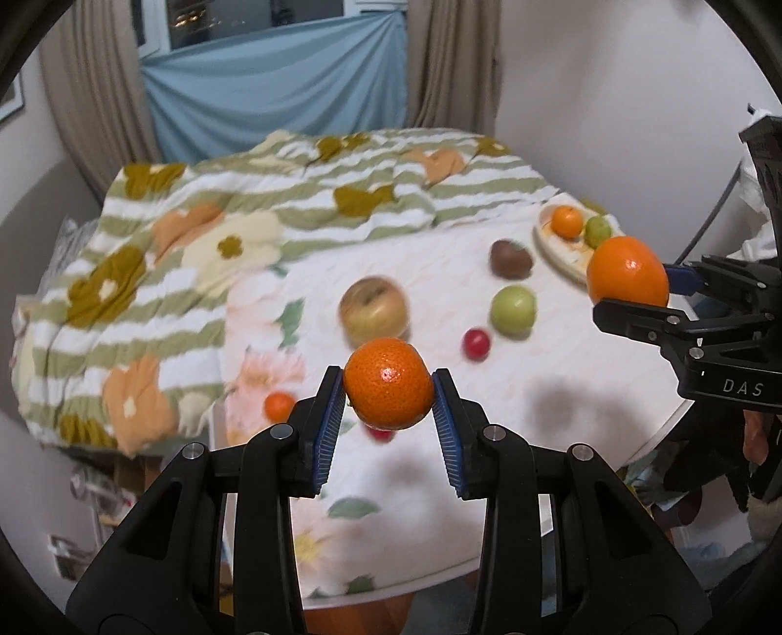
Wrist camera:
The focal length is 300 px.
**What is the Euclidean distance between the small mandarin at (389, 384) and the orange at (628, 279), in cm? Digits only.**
13.1

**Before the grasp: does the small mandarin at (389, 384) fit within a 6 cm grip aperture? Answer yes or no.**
Yes.

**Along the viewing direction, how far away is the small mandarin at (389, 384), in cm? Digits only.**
9.9

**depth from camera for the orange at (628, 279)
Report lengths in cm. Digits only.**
11.9

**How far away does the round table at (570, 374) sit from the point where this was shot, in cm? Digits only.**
29.0

